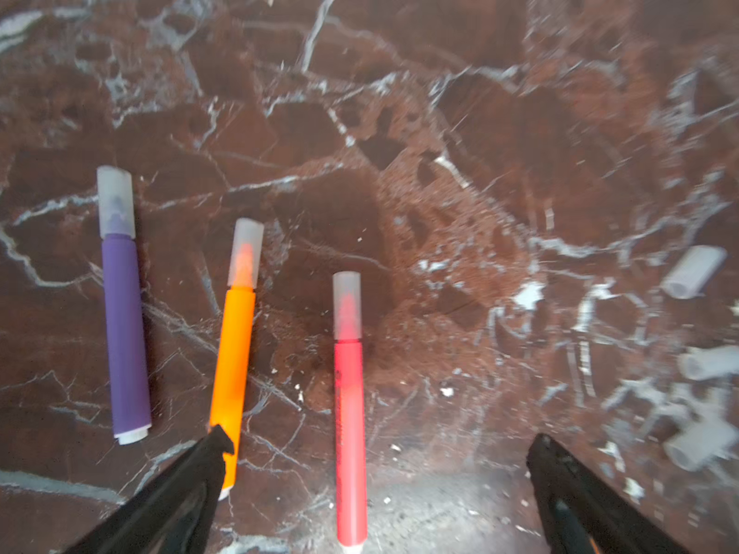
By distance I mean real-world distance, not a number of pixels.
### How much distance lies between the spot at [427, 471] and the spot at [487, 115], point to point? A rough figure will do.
about 9 inches

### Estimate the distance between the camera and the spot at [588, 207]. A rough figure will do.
about 8 inches

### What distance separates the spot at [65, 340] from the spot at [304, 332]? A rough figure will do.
about 5 inches

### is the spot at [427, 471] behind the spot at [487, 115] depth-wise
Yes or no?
no

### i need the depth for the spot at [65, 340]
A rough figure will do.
about 7 inches

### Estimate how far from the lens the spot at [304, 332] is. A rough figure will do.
about 7 inches

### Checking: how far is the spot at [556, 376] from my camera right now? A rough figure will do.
about 7 inches

